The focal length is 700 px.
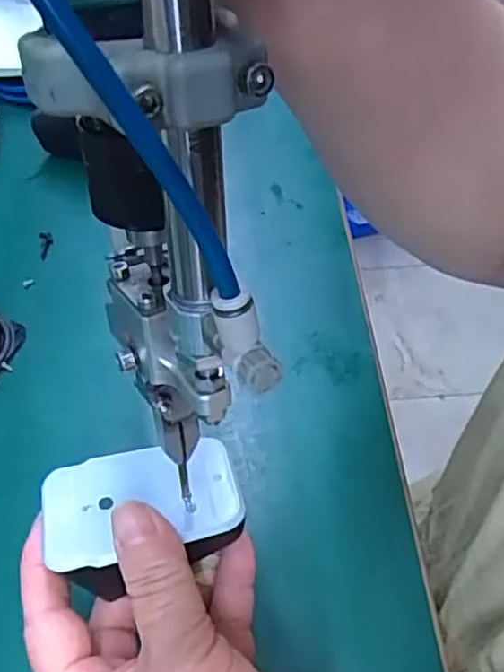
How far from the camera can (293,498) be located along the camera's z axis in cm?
32.5

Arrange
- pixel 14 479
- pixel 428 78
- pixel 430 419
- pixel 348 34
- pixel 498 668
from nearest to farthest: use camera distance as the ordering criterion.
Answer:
pixel 348 34, pixel 428 78, pixel 498 668, pixel 14 479, pixel 430 419

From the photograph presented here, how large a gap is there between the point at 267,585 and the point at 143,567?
0.10 metres

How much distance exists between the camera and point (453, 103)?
0.748ft

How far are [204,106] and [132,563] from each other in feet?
0.48

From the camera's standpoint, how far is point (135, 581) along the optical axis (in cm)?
21.3

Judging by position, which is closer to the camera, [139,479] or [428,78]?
[428,78]

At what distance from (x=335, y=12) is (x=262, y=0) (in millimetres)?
22

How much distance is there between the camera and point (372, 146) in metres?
0.23

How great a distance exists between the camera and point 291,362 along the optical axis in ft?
1.23

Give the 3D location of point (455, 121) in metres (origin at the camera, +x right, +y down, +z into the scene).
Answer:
(0.066, -0.069, 0.233)

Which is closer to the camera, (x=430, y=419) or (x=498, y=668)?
(x=498, y=668)

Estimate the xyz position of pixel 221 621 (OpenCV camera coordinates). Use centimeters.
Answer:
(-1.1, 10.4, 24.9)

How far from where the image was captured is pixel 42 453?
343 millimetres

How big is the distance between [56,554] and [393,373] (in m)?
1.06

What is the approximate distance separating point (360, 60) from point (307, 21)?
0.074 feet

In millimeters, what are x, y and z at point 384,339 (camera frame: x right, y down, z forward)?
(232, 8, 1243)

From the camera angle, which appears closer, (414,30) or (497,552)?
(414,30)

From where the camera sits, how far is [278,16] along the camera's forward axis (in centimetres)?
18.3

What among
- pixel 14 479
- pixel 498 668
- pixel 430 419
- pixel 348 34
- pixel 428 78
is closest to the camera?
pixel 348 34

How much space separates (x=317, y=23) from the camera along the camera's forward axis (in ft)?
0.62

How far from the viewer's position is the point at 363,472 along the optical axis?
1.112 ft

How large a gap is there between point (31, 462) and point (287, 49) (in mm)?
235
